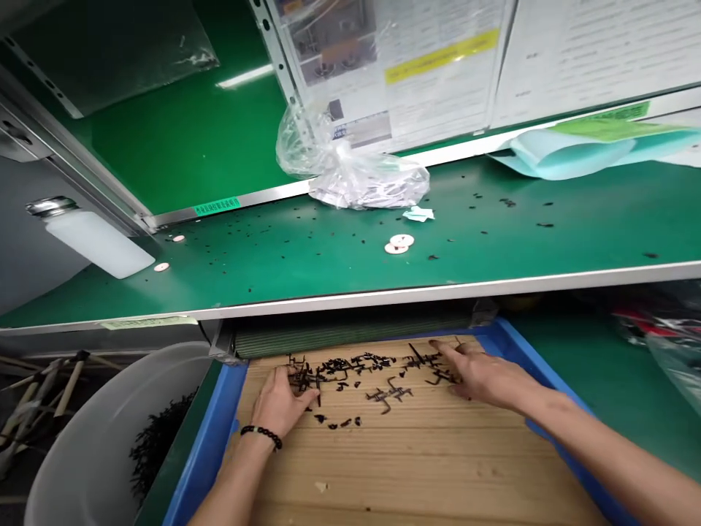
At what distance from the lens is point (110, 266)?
0.24m

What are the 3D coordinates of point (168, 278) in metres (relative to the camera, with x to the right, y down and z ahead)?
(-0.212, 0.025, 0.236)

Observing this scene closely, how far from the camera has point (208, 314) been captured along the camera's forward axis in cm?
18.0

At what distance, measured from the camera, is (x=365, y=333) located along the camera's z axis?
42.8cm

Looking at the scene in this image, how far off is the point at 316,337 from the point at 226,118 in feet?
2.00

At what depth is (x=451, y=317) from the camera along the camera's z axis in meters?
0.44

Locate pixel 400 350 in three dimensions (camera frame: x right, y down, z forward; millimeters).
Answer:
(99, 243, 509)

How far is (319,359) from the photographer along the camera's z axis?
0.51 meters

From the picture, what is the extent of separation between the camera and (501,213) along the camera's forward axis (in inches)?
9.14

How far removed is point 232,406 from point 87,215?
51.6 cm

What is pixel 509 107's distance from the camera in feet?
1.02

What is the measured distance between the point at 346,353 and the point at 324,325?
151mm

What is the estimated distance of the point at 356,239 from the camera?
23.5 cm

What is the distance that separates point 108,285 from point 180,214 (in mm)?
213

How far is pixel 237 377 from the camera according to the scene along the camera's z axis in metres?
0.46

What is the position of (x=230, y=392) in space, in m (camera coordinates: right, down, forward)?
(-0.246, 0.355, 0.439)
